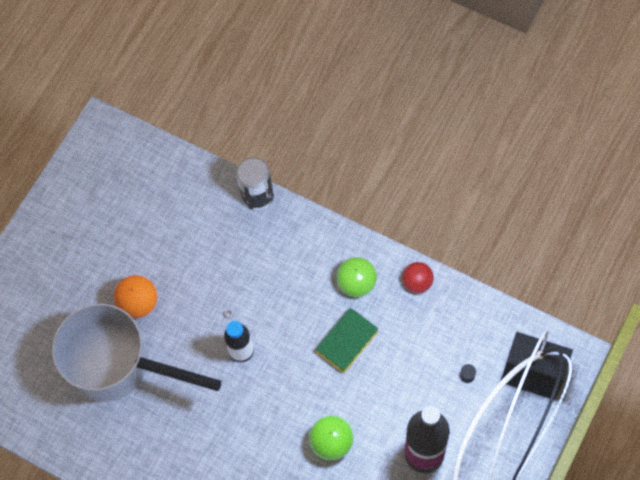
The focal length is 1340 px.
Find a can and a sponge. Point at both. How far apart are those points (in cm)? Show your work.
Can: pixel (255, 183), depth ≈ 260.3 cm
Sponge: pixel (347, 340), depth ≈ 258.0 cm
Difference across the image ≈ 35.3 cm
Depth difference = 260.3 - 258.0 = 2.3 cm
Distance = √(difference across the image² + depth difference²) = √(35.3² + 2.3²) = 35.4 cm
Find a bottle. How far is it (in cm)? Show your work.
Location: (238, 342)
Edges: (226, 345), (250, 337)
Span in pixels = √((250 - 226)² + (345 - 337)²) = 25 px
Actual span ≈ 4.7 cm
Depth = focal length × actual span / span in pixels = 1340 × 4.7 / 25 = 251.9 cm
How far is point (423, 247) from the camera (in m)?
3.45
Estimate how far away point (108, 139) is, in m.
2.79
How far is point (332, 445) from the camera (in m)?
2.46
